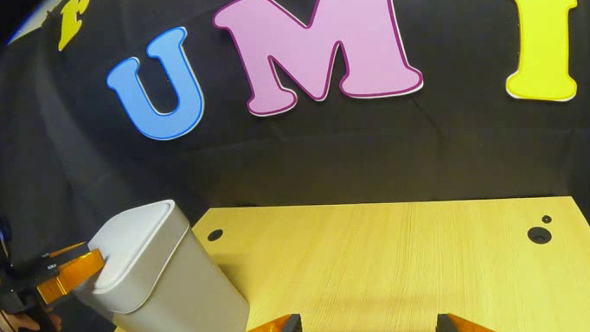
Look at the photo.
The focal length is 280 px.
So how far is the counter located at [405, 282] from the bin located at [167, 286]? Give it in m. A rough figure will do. 0.42 meters
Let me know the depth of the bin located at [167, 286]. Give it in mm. 340 millimeters
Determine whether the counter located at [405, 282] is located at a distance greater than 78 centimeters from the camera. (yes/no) no
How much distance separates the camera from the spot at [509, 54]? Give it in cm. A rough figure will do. 34 centimeters
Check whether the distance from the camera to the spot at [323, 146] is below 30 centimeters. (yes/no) no
